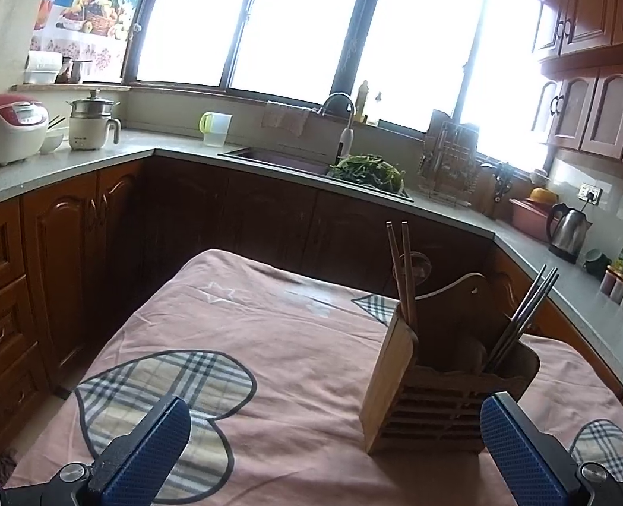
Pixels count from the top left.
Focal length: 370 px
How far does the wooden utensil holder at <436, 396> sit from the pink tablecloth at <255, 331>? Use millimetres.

255 millimetres

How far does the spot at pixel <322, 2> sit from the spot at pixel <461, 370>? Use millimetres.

2127 millimetres

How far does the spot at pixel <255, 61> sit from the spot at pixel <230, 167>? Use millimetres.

960 millimetres

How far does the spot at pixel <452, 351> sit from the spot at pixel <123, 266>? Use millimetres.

1383 millimetres

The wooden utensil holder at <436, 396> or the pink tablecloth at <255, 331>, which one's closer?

the wooden utensil holder

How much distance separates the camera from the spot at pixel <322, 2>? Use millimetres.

1753 millimetres

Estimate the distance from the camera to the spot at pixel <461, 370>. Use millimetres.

312 millimetres

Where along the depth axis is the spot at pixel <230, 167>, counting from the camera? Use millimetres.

1363 millimetres

